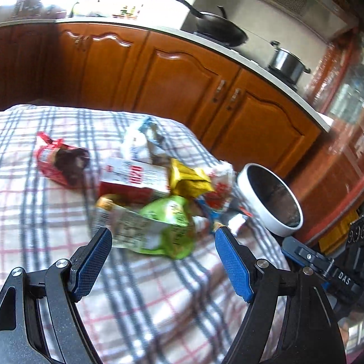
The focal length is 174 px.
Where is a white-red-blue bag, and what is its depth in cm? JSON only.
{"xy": [218, 190], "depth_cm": 25.5}
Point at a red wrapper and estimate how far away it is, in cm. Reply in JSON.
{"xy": [54, 157], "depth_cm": 15.1}
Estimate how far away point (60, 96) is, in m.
0.998
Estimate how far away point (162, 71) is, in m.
0.676
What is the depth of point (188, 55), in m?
0.590
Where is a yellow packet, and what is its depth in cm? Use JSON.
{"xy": [190, 179], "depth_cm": 21.4}
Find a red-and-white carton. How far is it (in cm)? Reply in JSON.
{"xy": [134, 179], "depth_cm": 21.0}
